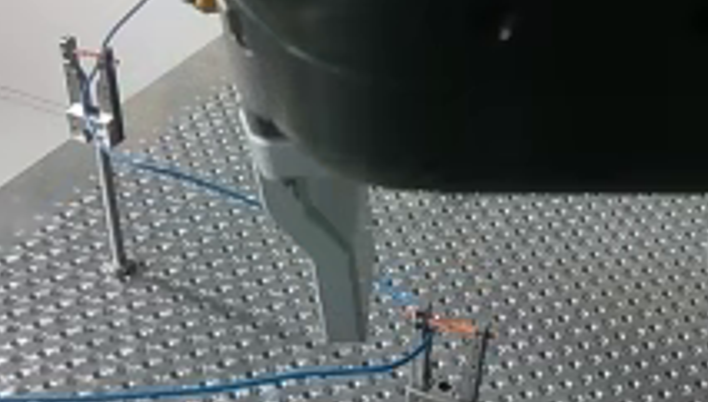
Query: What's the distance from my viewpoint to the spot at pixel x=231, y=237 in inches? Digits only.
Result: 29.3
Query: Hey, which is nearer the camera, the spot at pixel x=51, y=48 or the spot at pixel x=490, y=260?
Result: spot at pixel x=490, y=260
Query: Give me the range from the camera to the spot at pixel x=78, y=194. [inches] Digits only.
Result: 30.9
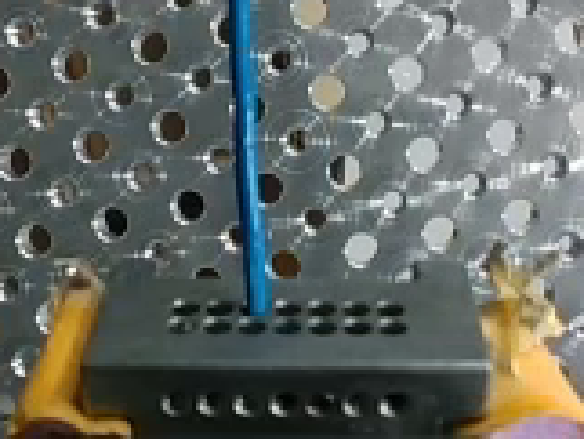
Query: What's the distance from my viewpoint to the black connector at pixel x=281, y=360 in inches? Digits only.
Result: 4.3
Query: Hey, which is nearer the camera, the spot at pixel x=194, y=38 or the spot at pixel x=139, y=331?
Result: spot at pixel x=139, y=331
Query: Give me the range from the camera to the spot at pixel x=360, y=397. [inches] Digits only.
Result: 4.4
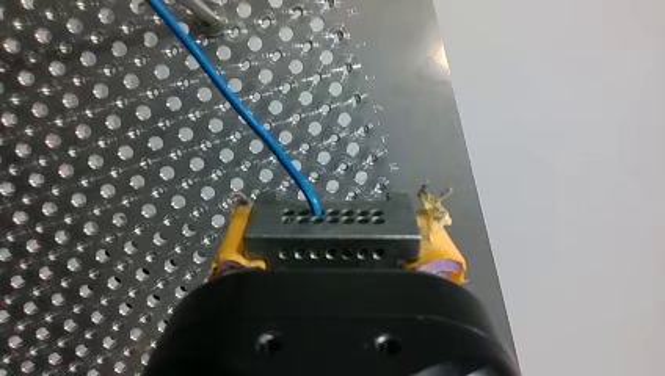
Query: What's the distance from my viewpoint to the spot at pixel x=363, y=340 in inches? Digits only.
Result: 2.9
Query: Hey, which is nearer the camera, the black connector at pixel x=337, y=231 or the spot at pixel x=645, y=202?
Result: black connector at pixel x=337, y=231
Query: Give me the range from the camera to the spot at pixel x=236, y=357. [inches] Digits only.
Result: 2.8
